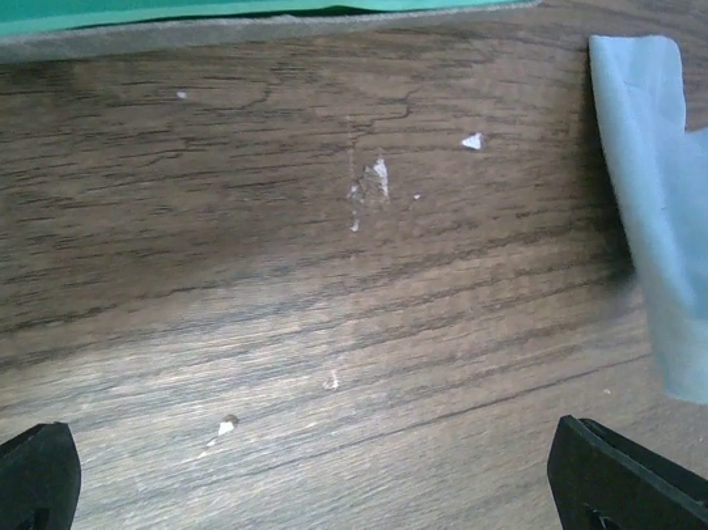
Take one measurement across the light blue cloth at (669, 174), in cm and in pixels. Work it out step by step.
Physical size ≈ 13.5 cm
Edge pixels: (647, 37), (706, 403)
Size in the image = √((706 - 647)² + (403 - 37)²) = 371 px
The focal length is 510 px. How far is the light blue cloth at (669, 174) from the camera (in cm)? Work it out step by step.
Depth = focal length · physical size / size in the image = 510 · 13.5 / 371 = 18.6 cm
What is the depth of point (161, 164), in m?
0.12
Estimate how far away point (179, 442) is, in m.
0.14
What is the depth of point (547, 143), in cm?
18.1
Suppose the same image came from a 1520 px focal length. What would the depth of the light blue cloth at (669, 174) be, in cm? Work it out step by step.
Depth = focal length · physical size / size in the image = 1520 · 13.5 / 371 = 55.3 cm
